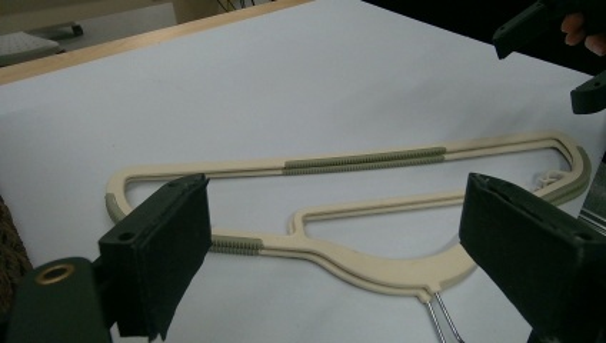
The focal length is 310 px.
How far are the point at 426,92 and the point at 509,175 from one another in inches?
5.61

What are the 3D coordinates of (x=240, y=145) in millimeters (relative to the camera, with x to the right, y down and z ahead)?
(-58, -25, 286)

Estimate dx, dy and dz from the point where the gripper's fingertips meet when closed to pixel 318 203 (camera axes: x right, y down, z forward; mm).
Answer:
(2, 17, 129)

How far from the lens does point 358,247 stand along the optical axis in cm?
21.6

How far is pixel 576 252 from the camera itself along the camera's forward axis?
0.06 m

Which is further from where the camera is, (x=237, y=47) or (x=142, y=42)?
(x=142, y=42)

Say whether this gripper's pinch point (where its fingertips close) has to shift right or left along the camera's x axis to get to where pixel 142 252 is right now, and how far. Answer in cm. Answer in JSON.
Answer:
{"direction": "left", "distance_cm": 4.3}

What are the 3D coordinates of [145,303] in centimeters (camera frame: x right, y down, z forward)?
(-3.4, 2.8, 6.5)

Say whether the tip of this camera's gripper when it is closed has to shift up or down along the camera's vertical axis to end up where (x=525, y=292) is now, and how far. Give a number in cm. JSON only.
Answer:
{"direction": "down", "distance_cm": 2.1}

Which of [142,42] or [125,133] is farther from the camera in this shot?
[142,42]

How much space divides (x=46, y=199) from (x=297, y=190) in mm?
189

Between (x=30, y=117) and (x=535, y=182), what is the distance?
0.47m

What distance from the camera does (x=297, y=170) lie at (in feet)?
0.86

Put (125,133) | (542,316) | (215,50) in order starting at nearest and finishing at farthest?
(542,316), (125,133), (215,50)

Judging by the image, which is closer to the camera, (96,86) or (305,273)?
(305,273)

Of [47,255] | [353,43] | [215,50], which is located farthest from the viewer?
[353,43]

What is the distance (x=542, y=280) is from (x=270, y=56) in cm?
40.5

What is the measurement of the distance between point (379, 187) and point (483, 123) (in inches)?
6.41

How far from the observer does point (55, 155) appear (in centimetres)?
26.3

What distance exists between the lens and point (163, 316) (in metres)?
0.07

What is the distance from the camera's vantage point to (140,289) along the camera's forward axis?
0.212ft

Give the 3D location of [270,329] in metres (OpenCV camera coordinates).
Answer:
(-0.019, 0.090, 0.175)

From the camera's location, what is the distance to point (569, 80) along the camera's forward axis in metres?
0.41

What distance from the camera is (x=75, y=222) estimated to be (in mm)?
217

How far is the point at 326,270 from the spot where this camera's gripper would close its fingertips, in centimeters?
10.5

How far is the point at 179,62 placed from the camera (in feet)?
1.29

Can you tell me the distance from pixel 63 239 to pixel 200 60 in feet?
0.89
